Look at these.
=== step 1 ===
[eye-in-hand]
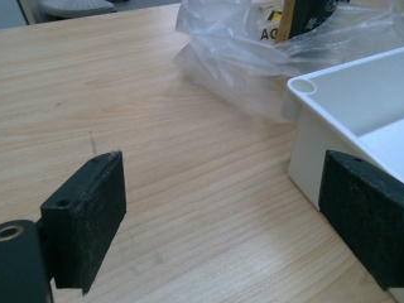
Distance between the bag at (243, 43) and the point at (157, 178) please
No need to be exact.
5 inches
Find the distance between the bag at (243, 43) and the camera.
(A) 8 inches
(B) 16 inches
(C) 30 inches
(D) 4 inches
(A)
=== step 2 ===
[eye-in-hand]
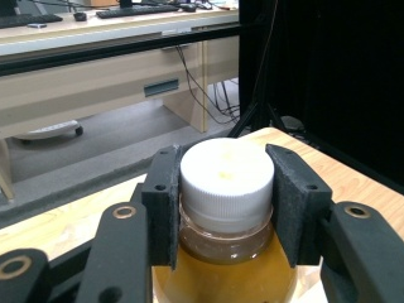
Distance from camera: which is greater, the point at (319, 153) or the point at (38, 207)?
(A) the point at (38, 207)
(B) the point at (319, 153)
(A)
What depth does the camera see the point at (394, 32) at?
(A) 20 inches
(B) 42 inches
(B)
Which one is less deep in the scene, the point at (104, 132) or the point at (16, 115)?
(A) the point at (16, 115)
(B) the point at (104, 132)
(A)
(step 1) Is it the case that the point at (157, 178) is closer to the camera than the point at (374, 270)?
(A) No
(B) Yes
(A)
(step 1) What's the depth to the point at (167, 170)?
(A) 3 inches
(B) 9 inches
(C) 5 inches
(B)
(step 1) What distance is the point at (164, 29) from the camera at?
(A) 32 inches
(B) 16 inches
(B)
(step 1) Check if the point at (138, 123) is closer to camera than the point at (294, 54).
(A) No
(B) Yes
(A)
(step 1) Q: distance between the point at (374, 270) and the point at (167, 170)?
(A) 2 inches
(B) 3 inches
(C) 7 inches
(C)
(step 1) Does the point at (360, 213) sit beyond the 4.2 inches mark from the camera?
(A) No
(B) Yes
(A)
